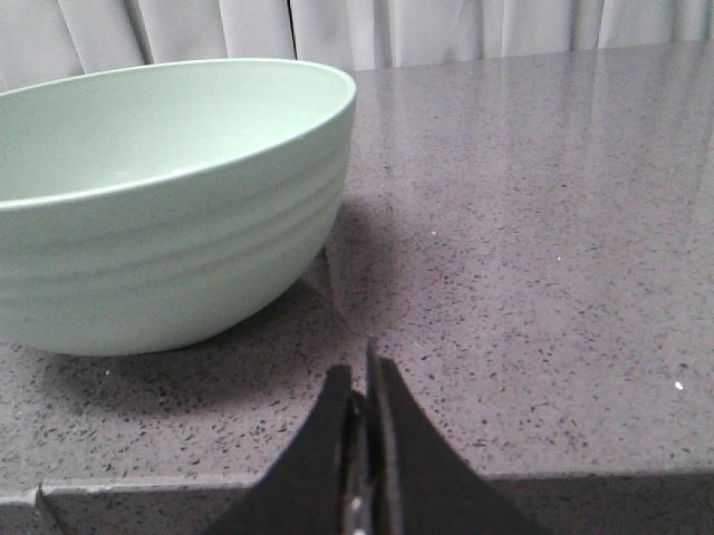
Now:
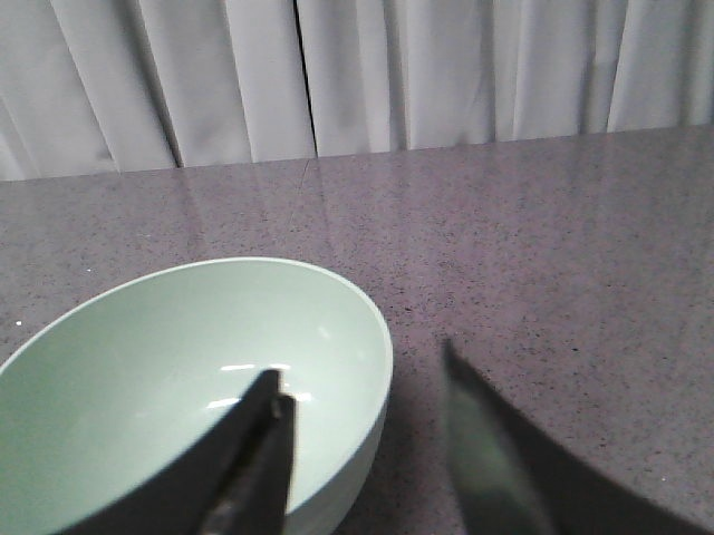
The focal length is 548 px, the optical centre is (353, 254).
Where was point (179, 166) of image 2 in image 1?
hidden
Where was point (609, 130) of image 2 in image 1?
[600, 47]
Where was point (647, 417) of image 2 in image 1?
[642, 228]
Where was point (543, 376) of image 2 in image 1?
[529, 205]
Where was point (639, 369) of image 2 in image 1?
[633, 196]
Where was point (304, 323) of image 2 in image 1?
[266, 130]
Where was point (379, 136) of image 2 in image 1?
[364, 51]
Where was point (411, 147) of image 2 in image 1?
[396, 64]
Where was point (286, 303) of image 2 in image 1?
[247, 109]
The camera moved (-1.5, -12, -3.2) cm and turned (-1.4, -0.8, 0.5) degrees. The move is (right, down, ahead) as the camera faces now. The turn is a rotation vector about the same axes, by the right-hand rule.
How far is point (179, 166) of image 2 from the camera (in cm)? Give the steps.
Match in image 1: hidden, so can't triangulate
Estimated depth ≈ 77.9 cm
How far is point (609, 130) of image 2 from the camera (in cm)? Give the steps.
Match in image 1: (600, 47)
Lens distortion: small
Corrected for the turn = (600, 47) rotated by (1.4, 0.8, -0.5) degrees = (610, 28)
Shift in y = 28 - 130 = -102 px
Pixels from centre = 28 - 254 = -226 px
Depth = (focal length * move down - pixels from centre * move ahead) / shift = (548 * (-12) - (-226) * (-3.2)) / (-102) = (-6576 - 723.2) / (-102) = -7299.2 / (-102) = 71.6 cm
